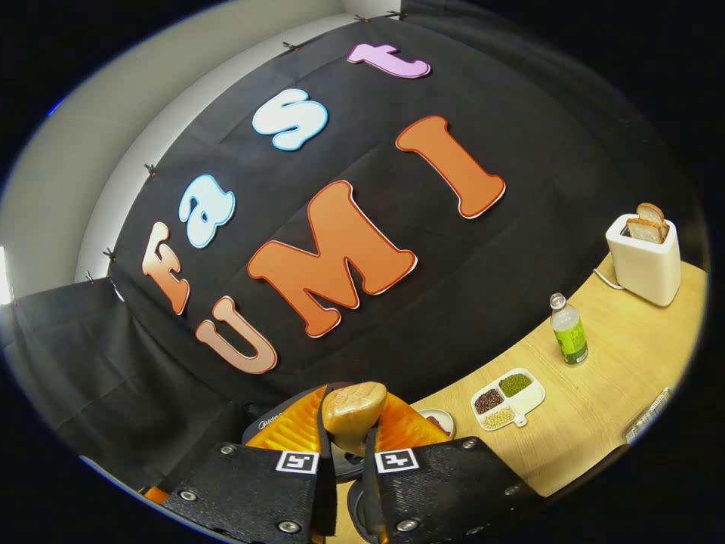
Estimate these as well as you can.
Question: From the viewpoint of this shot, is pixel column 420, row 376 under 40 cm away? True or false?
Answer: False

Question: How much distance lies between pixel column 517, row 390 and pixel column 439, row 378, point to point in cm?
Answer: Approximately 27.0 cm

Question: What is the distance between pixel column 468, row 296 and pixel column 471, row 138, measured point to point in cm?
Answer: Approximately 45.8 cm

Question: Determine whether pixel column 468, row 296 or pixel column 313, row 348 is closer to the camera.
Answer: Pixel column 468, row 296

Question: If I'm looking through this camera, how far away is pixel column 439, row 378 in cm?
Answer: Approximately 63.0 cm

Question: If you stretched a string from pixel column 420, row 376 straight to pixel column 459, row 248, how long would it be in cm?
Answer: Approximately 42.2 cm

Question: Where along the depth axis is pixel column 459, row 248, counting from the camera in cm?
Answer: Approximately 54.8 cm

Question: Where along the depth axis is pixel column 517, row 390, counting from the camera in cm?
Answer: Approximately 39.6 cm

